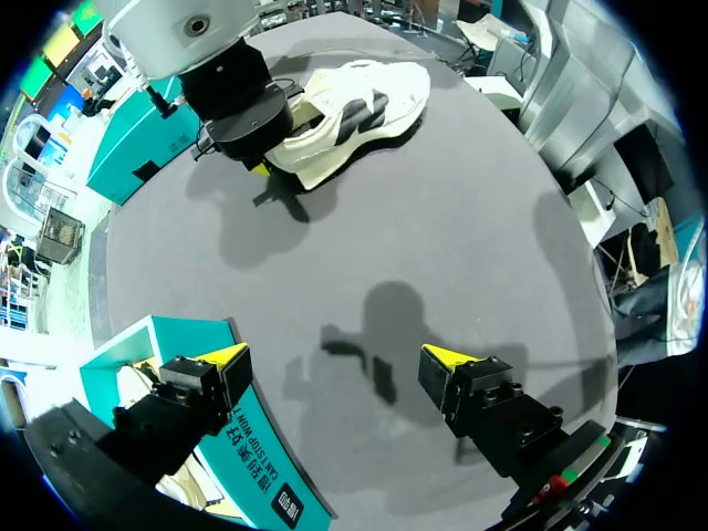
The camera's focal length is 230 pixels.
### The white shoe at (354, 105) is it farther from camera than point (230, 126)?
Yes

